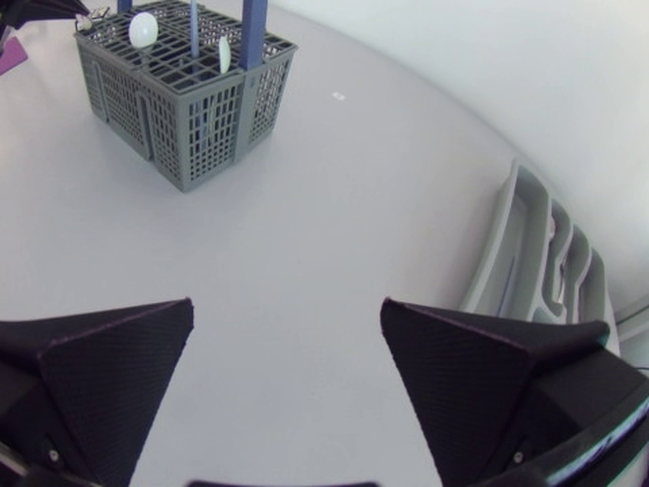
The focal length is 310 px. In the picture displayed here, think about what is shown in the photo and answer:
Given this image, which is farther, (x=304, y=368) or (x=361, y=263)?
(x=361, y=263)

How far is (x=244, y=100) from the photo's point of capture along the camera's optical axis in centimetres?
24.0

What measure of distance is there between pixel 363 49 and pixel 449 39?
0.195m

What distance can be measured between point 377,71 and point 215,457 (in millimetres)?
642

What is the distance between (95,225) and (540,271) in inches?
19.53

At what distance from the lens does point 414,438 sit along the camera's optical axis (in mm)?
229

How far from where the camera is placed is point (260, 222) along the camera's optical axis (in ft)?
0.948

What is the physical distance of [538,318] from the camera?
29.7 cm

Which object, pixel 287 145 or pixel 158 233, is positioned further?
pixel 287 145

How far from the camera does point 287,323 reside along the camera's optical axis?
25.0 cm

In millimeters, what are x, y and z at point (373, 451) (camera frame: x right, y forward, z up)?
(46, 215, -175)

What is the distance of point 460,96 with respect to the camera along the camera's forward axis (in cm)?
58.4

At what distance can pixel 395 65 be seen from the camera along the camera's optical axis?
1.903 ft

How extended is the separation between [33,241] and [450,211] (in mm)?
486

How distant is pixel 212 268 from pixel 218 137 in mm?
119

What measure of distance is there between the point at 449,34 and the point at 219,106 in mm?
550

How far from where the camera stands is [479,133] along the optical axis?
1.769 feet

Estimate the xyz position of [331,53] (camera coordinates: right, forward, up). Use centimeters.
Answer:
(2.3, 52.1, 37.0)

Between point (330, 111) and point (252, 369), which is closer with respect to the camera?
point (252, 369)

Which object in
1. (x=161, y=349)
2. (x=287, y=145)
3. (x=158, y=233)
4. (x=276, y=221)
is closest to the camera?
(x=161, y=349)

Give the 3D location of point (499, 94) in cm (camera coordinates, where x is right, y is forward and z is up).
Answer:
(38.8, 52.8, 31.1)

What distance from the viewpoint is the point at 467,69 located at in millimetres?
532

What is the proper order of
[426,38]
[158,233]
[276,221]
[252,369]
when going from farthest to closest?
[426,38] → [276,221] → [158,233] → [252,369]
